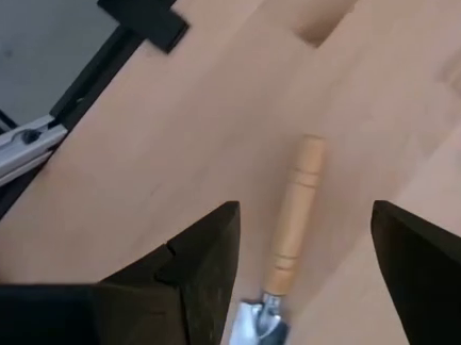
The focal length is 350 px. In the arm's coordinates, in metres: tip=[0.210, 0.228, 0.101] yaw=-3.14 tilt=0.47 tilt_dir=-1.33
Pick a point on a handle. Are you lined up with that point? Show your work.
Handle: pixel (303, 217)
Going straight down, the gripper lands at: (308, 201)
Error right in the picture: about -0.003 m
Error up in the picture: about -0.010 m
Picture right, in the arm's axes = (cos(yaw), sin(yaw)) = (cos(-3.14), sin(-3.14)) = (-1.000, -0.002)
Picture up, in the arm's axes = (-sin(yaw), cos(yaw)) = (0.002, -1.000)
Move = error right * picture right + error up * picture up = -0.003 * (-1.000, -0.002) + (-0.010) * (0.002, -1.000) = (0.003, 0.010) m
New position = tip + move = (0.210, 0.228) + (0.003, 0.010) = (0.213, 0.238) m
Length of the move = sqrt(0.003^2 + 0.010^2) = 0.010 m
Lined up (within 0.02 m)? 0.010 < 0.02, so yes
